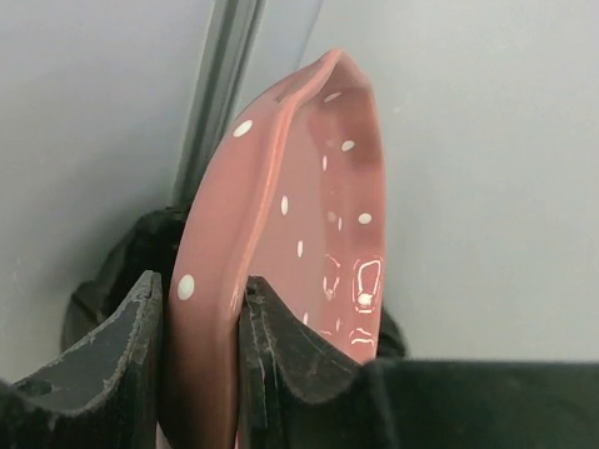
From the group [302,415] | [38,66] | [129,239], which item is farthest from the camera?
[129,239]

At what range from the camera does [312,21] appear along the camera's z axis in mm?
462

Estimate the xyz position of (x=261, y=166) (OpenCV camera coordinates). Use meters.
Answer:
(-0.010, -0.014, 0.135)

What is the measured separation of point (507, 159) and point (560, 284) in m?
0.112

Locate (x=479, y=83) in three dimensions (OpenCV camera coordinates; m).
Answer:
(0.124, -0.099, 0.402)

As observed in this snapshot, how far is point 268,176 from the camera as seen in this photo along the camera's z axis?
133 millimetres

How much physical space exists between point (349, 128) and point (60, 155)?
0.629ft

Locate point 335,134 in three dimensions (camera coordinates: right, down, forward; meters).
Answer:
(0.015, -0.039, 0.242)

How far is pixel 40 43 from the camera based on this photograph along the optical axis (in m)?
0.256

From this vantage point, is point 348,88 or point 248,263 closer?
point 248,263

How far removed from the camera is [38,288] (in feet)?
1.281

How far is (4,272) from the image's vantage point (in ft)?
1.106

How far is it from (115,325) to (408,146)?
1.241 ft

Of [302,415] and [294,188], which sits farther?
[294,188]

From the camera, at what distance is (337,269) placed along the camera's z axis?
0.268 m

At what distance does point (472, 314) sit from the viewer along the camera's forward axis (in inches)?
19.83

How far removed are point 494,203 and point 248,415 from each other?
382 millimetres

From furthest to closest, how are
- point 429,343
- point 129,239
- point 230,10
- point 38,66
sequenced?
point 429,343, point 129,239, point 230,10, point 38,66

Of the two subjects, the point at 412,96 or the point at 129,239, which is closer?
the point at 412,96

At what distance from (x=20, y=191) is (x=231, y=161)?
0.744ft

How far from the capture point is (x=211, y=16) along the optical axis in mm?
399

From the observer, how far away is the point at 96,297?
1.314ft
